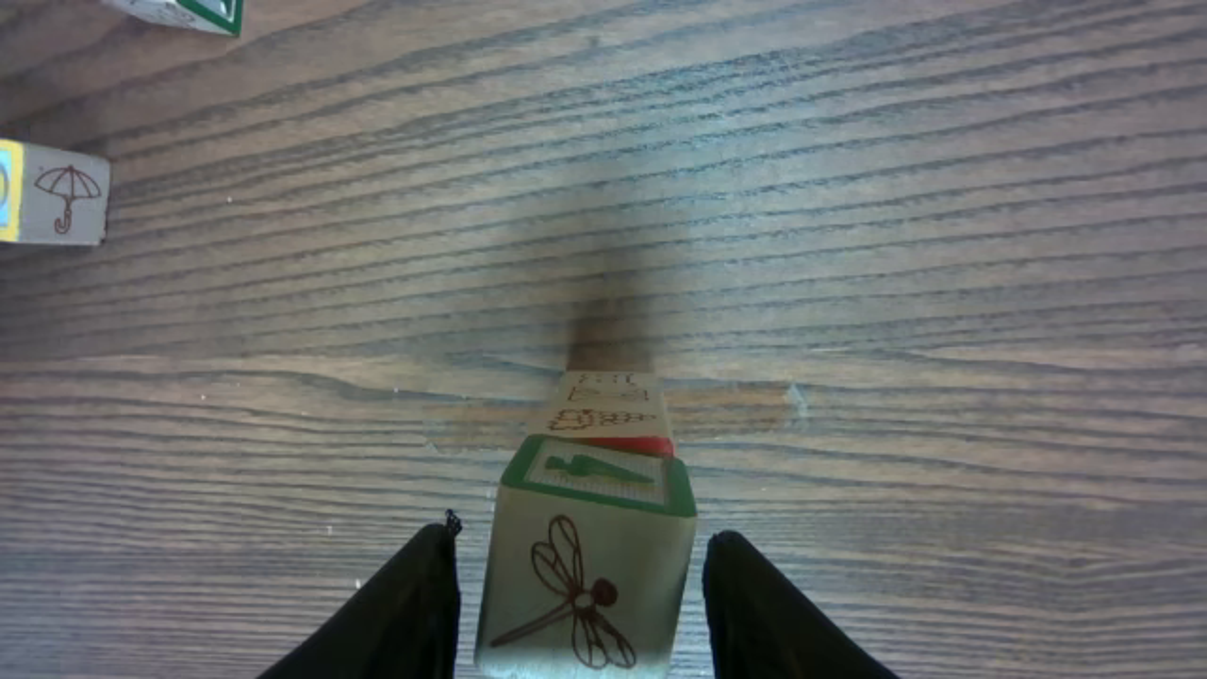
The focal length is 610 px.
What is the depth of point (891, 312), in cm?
20.0
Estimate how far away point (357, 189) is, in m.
0.205
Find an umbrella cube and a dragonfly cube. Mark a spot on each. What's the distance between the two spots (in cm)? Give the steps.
Umbrella cube: pixel (46, 191), depth ≈ 18.7 cm
Dragonfly cube: pixel (585, 576), depth ≈ 8.3 cm
Difference across the image ≈ 18.5 cm
Depth difference = 18.7 - 8.3 = 10.4 cm
Distance = √(difference across the image² + depth difference²) = √(18.5² + 10.4²) = 21.2 cm
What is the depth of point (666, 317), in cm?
20.4
